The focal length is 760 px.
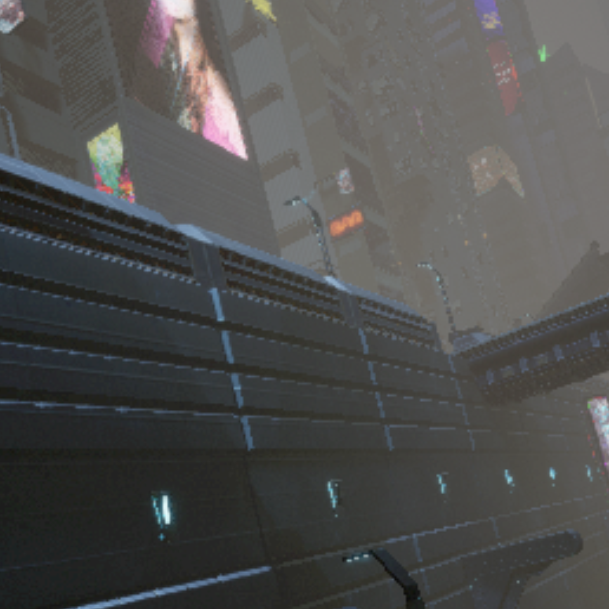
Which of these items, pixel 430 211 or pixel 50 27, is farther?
pixel 430 211

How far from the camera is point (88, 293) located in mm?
14031

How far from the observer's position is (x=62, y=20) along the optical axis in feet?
129

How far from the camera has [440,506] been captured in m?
22.0

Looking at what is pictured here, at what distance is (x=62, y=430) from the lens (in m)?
12.3

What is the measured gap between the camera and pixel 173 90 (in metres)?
76.2

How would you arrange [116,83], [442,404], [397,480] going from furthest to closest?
[116,83]
[442,404]
[397,480]

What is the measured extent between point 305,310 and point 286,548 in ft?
23.0

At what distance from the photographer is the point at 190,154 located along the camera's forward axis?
39.1 m

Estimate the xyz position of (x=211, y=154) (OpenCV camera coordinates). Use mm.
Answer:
(-4150, -6803, 40570)

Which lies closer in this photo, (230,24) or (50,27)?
(50,27)

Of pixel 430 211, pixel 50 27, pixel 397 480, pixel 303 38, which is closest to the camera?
pixel 397 480

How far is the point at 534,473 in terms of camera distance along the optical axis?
3016 cm

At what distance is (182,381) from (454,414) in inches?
494

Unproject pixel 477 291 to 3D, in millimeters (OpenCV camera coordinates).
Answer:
(17990, -1062, 77532)

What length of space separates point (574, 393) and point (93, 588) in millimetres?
33203

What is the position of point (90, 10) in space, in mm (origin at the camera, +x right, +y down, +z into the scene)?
(-8692, -12004, 38094)

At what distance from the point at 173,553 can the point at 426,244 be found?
71.1 meters

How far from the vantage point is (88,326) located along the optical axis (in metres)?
13.6

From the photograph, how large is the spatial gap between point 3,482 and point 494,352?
19.2m

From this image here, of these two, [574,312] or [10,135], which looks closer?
[574,312]

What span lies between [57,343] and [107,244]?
3.05 m

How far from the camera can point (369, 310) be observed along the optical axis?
23.6m
